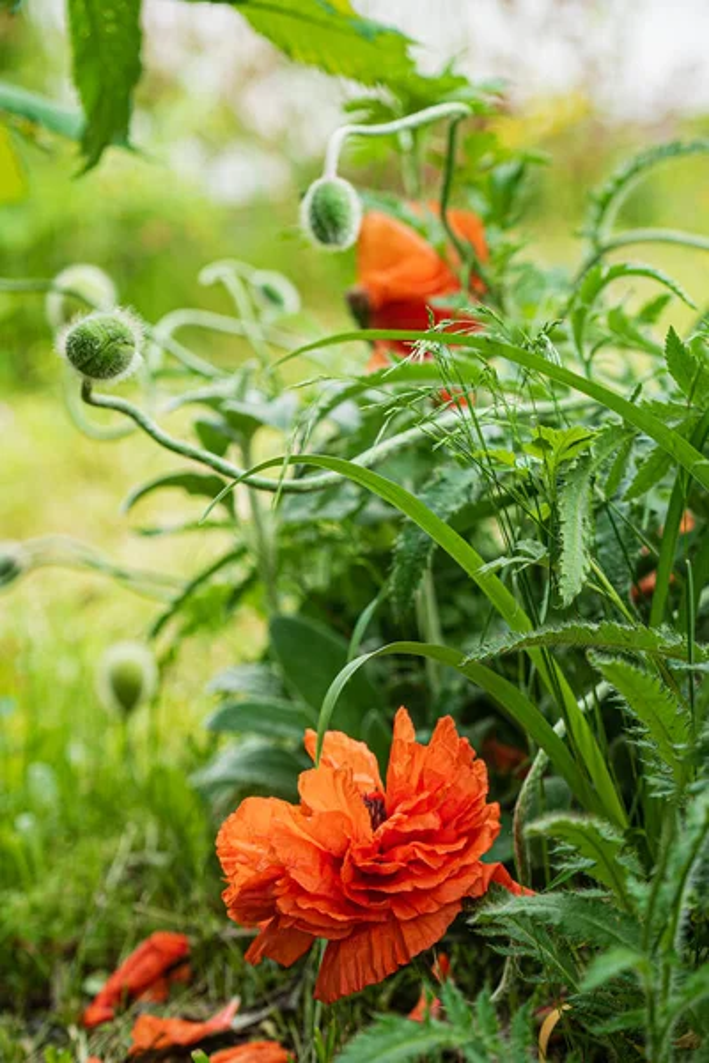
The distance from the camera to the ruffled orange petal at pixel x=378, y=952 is 54.7 centimeters.
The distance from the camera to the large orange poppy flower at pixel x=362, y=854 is 54.9 centimeters.
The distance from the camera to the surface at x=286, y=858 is 54.8 centimeters.
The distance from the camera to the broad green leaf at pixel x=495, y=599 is 54.8 centimeters.
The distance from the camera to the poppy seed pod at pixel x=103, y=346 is 59.0 centimeters.
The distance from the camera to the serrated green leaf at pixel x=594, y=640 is 51.4 centimeters.
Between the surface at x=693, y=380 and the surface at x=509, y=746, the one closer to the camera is the surface at x=693, y=380.
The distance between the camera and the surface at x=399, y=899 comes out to 54.7 centimeters.
